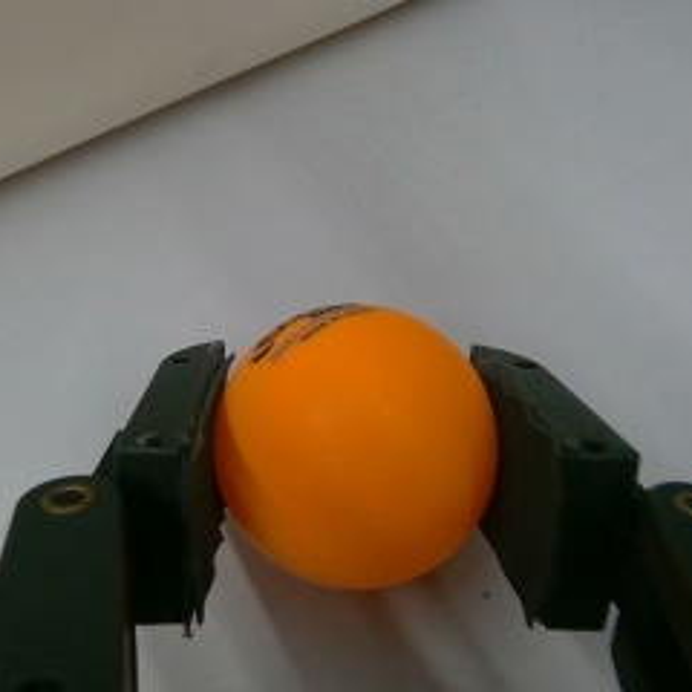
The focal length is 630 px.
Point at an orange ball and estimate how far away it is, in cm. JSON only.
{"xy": [356, 439], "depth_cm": 6.7}
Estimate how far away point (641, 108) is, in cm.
16.0
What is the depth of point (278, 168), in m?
0.154
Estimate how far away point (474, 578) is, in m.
0.104
